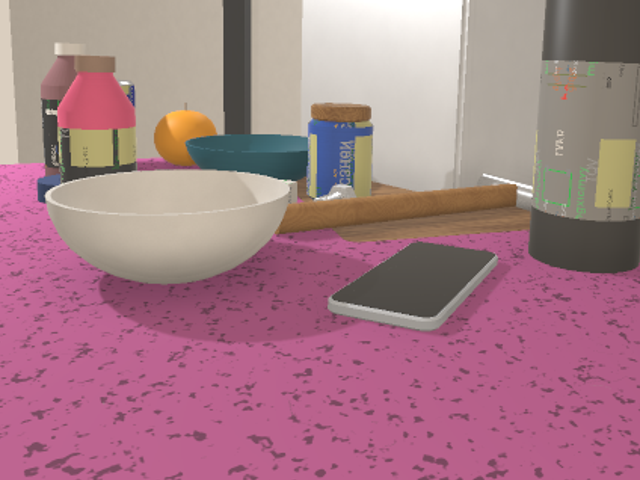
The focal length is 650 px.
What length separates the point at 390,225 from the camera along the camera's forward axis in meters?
0.595

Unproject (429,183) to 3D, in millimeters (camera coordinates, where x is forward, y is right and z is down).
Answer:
(728, 124, -64)

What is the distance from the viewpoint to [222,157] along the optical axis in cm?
71.0

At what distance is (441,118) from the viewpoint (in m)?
0.697

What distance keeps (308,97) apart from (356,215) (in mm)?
348

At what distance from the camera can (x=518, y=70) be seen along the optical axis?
72.2cm

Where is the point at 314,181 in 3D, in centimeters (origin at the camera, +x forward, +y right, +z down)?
(67.5, -0.5, -6.0)

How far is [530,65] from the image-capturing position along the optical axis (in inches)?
28.94

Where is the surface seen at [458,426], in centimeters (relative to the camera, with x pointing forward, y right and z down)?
(27.7, 5.8, 7.8)

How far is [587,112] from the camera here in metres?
0.435

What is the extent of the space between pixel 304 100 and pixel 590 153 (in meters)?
0.510

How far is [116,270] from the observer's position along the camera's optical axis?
42.6 centimetres

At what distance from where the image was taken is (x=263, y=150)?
2.804 ft

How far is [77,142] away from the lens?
548 millimetres
